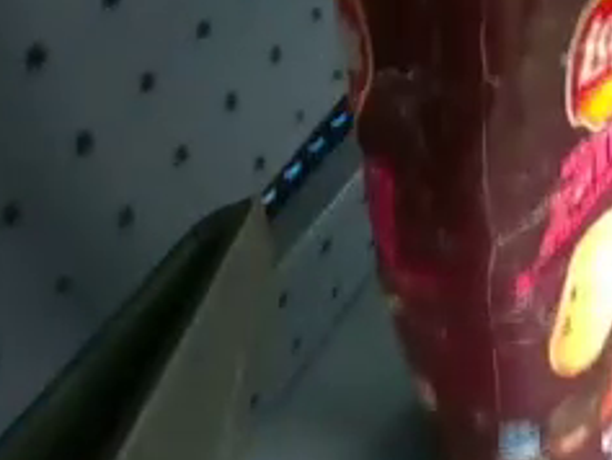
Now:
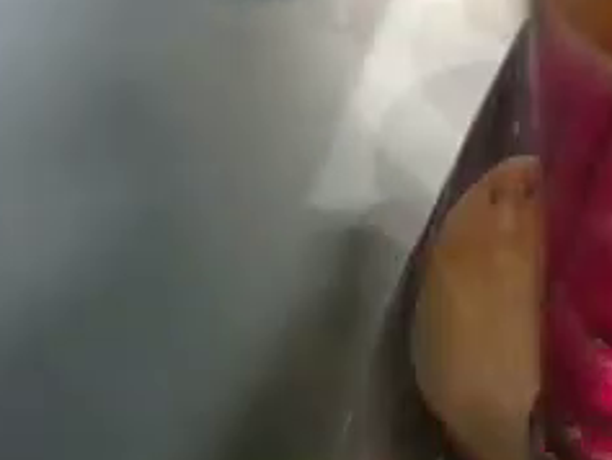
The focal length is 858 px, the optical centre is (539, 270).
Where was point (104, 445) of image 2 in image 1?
out of view
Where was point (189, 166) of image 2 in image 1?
out of view
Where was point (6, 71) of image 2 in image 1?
out of view
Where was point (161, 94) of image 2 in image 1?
out of view
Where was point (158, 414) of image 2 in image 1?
out of view
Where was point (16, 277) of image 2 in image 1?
out of view
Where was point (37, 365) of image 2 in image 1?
out of view
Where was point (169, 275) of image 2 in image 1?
out of view
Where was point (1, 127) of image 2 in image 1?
out of view
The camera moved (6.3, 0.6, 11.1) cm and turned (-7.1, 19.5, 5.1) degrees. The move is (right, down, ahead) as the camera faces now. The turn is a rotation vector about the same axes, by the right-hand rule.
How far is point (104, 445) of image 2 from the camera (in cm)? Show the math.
Match in image 1: out of view, so can't triangulate
Depth by eye ≈ 17.3 cm
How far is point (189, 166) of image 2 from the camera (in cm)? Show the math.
Match in image 1: out of view, so can't triangulate
Depth by eye ≈ 21.8 cm
